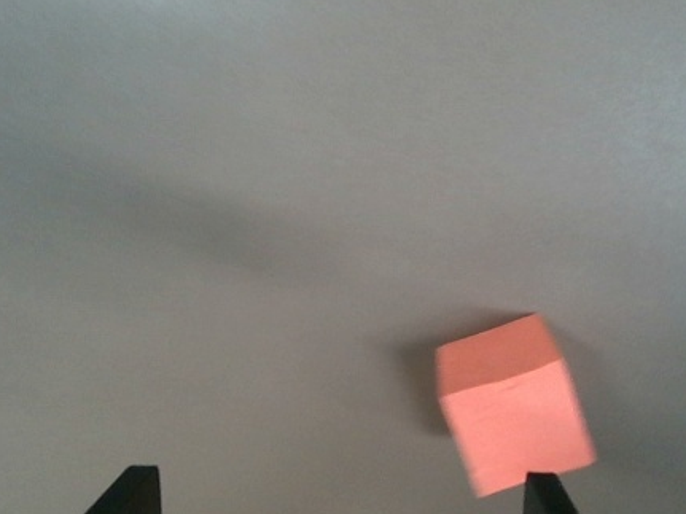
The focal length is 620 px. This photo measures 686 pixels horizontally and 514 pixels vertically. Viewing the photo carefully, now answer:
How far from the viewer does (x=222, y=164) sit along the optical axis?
1.117ft

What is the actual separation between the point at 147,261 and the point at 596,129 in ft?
0.84

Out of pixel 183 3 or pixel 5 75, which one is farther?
pixel 5 75

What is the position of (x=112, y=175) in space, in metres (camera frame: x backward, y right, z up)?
(-0.350, -0.127, 0.045)

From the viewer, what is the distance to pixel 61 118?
0.35 meters

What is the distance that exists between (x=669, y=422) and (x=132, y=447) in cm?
32.6

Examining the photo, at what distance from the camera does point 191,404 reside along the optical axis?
38.0cm

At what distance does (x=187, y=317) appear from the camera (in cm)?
36.6

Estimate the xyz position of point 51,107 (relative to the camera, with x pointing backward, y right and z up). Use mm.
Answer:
(-346, -158, 81)

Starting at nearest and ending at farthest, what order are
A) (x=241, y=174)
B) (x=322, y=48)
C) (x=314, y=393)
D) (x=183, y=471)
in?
1. (x=322, y=48)
2. (x=241, y=174)
3. (x=314, y=393)
4. (x=183, y=471)

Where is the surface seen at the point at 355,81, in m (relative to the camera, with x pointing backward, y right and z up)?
(-0.320, 0.007, 0.090)

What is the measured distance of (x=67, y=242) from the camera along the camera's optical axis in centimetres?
36.4

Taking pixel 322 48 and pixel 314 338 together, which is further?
pixel 314 338

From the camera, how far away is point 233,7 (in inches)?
12.57

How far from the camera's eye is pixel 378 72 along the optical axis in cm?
31.8

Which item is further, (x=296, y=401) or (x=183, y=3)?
(x=296, y=401)

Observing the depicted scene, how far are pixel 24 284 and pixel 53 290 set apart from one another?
0.058 ft

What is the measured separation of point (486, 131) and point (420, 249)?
0.234 feet

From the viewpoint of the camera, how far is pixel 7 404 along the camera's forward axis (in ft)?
1.30

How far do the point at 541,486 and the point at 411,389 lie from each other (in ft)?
0.73

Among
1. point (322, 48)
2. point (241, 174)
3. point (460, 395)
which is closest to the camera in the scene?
point (460, 395)

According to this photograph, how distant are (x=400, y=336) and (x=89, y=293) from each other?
0.18m

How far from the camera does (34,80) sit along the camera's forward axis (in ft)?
1.13
